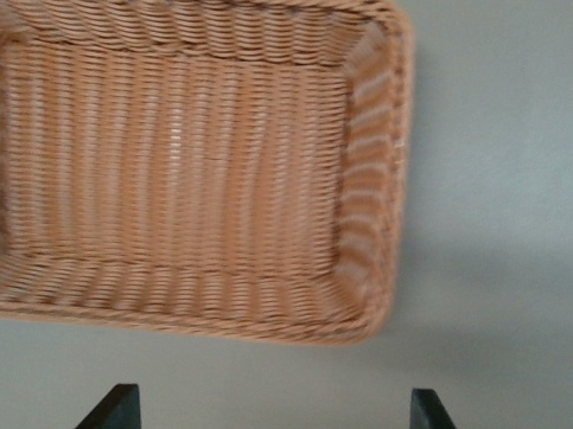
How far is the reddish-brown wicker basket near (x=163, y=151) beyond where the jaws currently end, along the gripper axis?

8.5 in

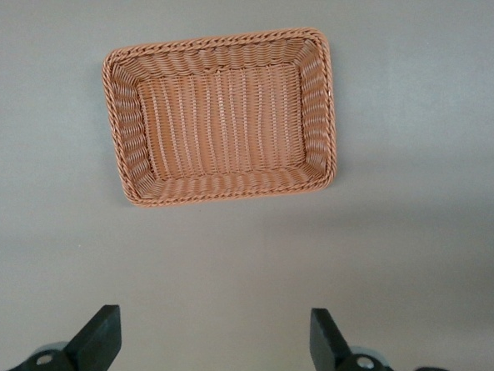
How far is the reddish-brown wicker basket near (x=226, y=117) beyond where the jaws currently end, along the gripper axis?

15.9 in

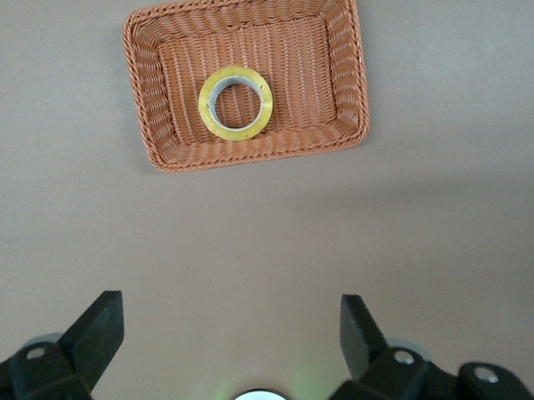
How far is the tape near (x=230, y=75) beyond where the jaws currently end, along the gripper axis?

16.0 in

